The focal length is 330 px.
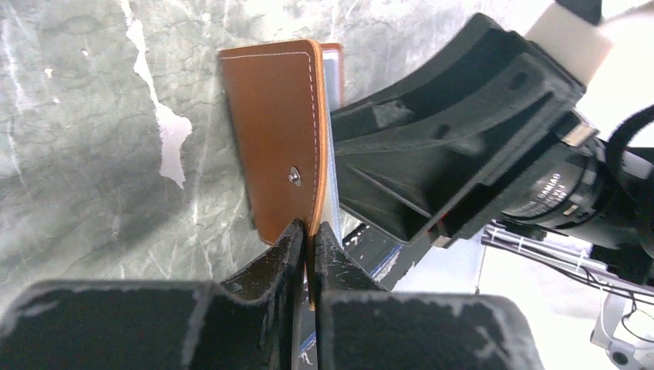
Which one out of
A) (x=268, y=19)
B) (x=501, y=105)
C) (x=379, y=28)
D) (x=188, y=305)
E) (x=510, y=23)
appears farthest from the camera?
(x=510, y=23)

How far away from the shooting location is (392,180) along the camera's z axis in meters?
0.166

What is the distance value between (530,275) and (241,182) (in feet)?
3.172

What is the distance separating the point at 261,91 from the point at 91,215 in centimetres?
8.5

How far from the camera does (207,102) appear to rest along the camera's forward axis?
158 millimetres

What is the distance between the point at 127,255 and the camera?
0.481 ft

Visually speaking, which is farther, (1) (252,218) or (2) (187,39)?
(1) (252,218)

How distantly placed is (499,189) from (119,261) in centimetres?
17.2

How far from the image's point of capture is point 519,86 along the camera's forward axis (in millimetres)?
125

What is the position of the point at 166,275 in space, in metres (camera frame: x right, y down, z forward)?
(-0.079, 0.044, 0.164)

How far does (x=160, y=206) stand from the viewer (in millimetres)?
153

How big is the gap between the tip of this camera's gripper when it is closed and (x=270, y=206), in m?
0.034

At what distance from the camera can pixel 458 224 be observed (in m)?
0.168

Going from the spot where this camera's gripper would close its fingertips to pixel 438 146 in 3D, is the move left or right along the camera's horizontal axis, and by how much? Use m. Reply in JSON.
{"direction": "right", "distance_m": 0.057}

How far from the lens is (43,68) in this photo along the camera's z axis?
11.0 cm

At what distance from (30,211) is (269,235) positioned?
10.3 cm

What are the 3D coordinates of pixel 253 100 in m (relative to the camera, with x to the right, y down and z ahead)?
(-0.032, -0.038, 0.147)

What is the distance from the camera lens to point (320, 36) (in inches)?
8.13

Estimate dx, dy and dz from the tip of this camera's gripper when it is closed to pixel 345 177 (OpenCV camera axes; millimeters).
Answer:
(16, -22, 18)

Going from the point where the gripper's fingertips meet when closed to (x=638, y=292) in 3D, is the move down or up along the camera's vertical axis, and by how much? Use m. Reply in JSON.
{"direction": "down", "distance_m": 0.187}

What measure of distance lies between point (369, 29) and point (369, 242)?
188 millimetres

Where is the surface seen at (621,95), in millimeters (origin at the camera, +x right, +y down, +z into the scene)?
(484, -151, 540)

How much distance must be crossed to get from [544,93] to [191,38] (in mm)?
144

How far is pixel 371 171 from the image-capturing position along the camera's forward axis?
16.4cm

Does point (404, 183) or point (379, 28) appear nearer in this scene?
point (404, 183)

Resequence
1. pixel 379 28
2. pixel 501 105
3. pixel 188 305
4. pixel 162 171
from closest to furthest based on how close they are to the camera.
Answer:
1. pixel 188 305
2. pixel 501 105
3. pixel 162 171
4. pixel 379 28

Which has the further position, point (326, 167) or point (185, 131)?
point (185, 131)
